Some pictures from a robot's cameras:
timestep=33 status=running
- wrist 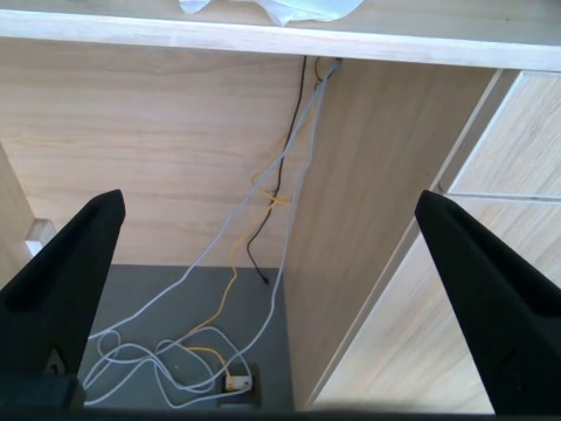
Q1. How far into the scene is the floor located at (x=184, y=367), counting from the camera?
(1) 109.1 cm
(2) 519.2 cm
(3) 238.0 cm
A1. 1

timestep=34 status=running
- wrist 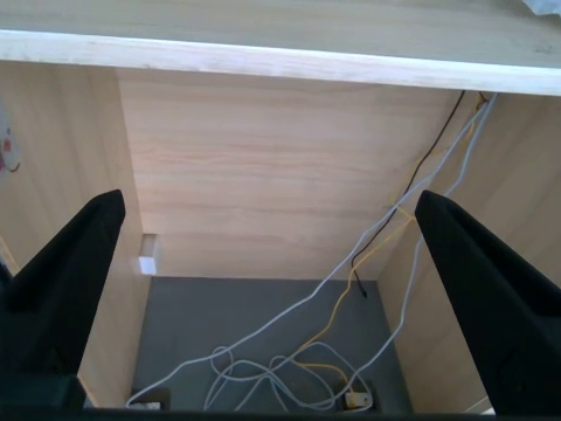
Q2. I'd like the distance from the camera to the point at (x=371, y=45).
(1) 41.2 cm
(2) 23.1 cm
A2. 2

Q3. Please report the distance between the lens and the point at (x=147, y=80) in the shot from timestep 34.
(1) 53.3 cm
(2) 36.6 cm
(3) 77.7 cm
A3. 3

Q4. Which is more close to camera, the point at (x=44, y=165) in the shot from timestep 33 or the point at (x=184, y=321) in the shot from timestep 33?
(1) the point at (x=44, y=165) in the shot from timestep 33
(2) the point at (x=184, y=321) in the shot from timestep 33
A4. 1

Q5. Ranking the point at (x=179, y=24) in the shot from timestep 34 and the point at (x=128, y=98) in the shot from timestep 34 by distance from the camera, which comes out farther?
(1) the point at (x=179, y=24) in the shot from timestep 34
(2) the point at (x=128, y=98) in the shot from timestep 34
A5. 2

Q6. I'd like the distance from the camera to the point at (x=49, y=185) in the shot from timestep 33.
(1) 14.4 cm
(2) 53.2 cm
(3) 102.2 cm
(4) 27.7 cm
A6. 3

